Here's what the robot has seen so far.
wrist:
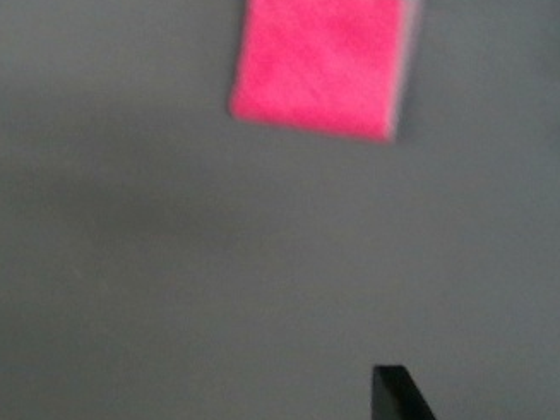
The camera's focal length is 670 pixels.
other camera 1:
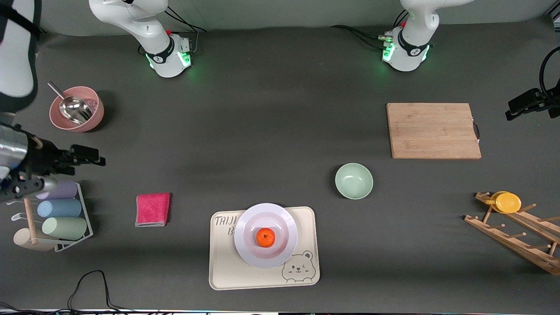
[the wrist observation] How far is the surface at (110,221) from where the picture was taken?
approx. 56.0 cm
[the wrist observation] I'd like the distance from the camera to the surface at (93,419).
approx. 62.1 cm
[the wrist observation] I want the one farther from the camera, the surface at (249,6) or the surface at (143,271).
the surface at (143,271)
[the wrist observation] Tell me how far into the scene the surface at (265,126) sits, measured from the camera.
approx. 52.5 cm
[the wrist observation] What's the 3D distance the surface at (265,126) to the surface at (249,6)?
approx. 9.6 cm
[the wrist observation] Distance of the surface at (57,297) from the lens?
approx. 58.5 cm
